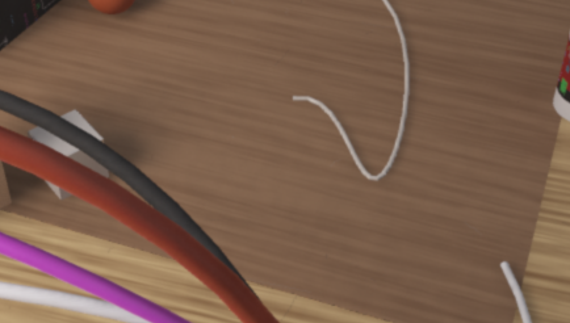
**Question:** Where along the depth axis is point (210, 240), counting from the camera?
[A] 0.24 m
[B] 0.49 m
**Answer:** B

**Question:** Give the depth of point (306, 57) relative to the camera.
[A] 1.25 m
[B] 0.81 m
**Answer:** B

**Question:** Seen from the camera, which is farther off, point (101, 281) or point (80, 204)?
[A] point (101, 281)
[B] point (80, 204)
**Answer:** B

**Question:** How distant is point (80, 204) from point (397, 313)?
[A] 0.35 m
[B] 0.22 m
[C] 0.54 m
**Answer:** B

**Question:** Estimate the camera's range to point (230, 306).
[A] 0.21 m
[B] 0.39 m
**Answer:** B

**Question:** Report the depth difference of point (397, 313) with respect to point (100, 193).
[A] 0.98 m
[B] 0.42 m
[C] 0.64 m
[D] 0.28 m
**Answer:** D

